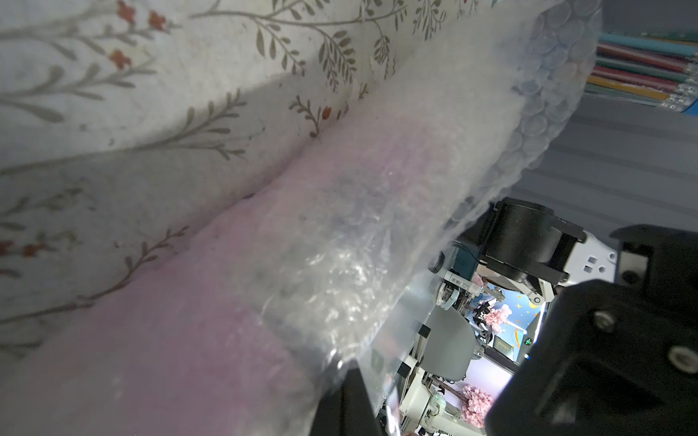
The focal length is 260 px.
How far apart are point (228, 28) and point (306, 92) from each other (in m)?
0.04

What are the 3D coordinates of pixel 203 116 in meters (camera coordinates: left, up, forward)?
(0.046, 0.030, 0.083)

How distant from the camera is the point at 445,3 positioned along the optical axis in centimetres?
18.7

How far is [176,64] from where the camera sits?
0.237ft

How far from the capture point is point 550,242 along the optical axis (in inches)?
11.36

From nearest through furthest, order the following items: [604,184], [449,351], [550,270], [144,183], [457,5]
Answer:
1. [144,183]
2. [457,5]
3. [550,270]
4. [604,184]
5. [449,351]

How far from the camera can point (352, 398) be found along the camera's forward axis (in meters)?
0.07

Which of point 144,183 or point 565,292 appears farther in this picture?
point 565,292

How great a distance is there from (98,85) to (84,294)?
5.3 centimetres

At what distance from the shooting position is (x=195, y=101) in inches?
3.13

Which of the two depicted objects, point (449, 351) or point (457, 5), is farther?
point (449, 351)

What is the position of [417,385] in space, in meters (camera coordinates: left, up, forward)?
(-0.222, -0.509, 0.858)

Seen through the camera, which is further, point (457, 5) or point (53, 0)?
point (457, 5)

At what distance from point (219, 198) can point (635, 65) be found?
1.332 feet

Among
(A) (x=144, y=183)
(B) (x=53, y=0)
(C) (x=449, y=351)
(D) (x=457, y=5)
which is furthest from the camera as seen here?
(C) (x=449, y=351)

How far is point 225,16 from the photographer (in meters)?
0.08

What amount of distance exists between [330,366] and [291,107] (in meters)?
0.09

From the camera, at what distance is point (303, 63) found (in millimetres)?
107

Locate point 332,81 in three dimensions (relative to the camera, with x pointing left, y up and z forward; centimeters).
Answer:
(0.8, 6.0, 12.5)

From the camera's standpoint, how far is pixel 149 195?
0.08 m

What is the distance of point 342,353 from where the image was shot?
0.08m

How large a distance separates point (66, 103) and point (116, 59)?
0.048 ft

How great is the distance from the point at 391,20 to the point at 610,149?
1.857 ft
